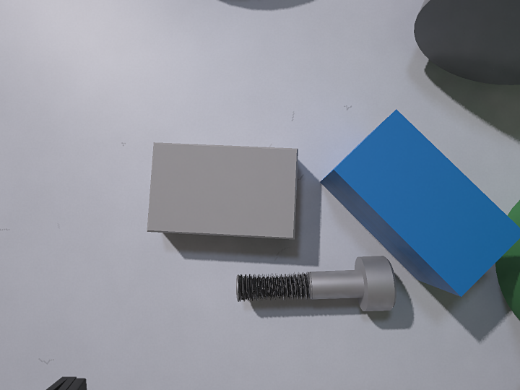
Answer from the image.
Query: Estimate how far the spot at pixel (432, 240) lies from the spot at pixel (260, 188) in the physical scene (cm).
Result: 6.8
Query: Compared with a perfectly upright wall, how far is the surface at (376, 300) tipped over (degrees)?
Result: 64
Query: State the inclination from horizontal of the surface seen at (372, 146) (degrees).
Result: 0
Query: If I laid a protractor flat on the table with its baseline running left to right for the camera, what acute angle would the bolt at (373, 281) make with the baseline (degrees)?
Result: 2
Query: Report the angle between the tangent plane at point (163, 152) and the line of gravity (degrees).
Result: 90
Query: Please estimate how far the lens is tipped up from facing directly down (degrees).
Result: 5
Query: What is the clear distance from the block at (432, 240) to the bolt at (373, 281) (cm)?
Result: 0.5
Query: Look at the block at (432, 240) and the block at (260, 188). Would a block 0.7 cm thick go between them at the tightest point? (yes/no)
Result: Yes.
